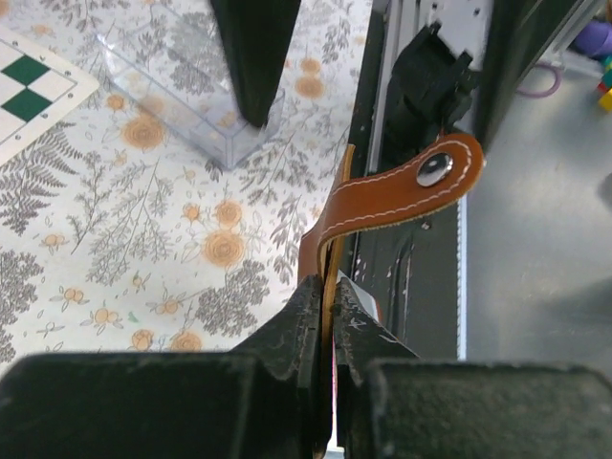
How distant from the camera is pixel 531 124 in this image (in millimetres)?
595

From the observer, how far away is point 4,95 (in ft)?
1.567

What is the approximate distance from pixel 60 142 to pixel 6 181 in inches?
2.57

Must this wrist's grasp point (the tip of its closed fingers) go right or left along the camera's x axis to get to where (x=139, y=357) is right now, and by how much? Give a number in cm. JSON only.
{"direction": "left", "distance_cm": 2.1}

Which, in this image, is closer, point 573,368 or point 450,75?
point 573,368

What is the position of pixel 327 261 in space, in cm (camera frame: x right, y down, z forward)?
(0.7, 1.0, 12.4)

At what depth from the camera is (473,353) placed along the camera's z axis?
0.420 meters

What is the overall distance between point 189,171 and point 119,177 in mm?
73

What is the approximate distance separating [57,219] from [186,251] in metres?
0.130

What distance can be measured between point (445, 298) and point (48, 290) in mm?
394

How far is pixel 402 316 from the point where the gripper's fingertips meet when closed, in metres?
0.304

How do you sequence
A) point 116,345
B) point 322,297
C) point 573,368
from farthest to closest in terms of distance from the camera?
point 116,345 → point 322,297 → point 573,368

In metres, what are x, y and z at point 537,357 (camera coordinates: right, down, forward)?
(0.253, 0.139, 0.430)

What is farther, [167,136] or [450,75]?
[167,136]

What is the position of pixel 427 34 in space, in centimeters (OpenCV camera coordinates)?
(12.4, -19.7, 40.9)

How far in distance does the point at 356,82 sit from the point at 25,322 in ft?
1.561

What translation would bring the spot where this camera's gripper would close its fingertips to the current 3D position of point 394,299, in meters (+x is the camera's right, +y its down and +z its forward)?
(0.088, 0.055, 0.289)

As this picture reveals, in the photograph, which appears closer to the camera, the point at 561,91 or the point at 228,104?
the point at 228,104

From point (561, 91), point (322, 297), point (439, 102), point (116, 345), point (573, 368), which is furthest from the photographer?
point (561, 91)

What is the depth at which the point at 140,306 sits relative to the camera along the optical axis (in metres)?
0.396

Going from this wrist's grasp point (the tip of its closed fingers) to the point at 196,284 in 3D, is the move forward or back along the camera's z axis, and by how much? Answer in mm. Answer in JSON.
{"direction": "forward", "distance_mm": 265}

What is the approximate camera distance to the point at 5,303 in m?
0.381

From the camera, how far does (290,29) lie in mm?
178

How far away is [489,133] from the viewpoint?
12.3cm

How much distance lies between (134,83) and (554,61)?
0.664m

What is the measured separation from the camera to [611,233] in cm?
52.6

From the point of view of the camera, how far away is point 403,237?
47.1 cm
